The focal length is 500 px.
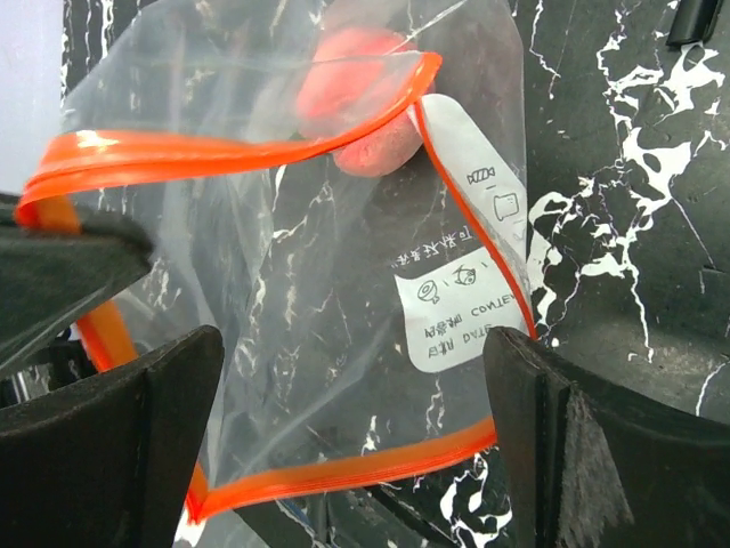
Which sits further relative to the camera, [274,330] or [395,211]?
[274,330]

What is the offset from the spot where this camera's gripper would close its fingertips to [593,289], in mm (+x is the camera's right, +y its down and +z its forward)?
(112, -11, 81)

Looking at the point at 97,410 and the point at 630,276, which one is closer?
the point at 97,410

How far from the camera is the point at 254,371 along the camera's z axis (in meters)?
0.40

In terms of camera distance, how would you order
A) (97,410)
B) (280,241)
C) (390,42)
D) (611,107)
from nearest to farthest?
(97,410) → (611,107) → (390,42) → (280,241)

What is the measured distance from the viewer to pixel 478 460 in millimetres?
280

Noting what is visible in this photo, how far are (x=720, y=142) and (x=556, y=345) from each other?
0.371 feet

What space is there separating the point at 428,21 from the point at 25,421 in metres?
0.27

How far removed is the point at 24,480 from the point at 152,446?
3.8 cm

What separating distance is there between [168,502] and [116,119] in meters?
0.47

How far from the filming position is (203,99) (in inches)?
15.84

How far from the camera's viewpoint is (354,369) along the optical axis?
333 mm

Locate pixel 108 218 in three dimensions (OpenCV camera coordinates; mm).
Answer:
(-71, -15, 139)

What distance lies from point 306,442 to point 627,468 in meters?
0.33

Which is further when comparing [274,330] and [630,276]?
[274,330]

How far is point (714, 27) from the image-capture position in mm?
191

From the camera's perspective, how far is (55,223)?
0.13 metres

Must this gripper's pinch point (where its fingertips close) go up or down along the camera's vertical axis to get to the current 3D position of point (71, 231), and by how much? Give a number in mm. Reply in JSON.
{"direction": "up", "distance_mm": 30}

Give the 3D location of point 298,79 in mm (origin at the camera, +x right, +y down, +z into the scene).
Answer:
(-44, -130, 332)

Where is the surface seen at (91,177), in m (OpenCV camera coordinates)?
(-0.061, -0.022, 0.112)

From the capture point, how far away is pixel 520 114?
243 millimetres

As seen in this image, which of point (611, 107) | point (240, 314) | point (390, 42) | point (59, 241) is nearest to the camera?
point (59, 241)

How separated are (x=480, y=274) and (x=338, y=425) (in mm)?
157

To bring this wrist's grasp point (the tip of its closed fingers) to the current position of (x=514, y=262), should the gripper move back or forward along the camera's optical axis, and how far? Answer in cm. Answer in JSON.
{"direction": "forward", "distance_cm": 10.4}

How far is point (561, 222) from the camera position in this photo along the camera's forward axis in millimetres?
237

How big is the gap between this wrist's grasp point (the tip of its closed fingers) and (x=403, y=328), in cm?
15.7

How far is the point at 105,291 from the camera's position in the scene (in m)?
0.14
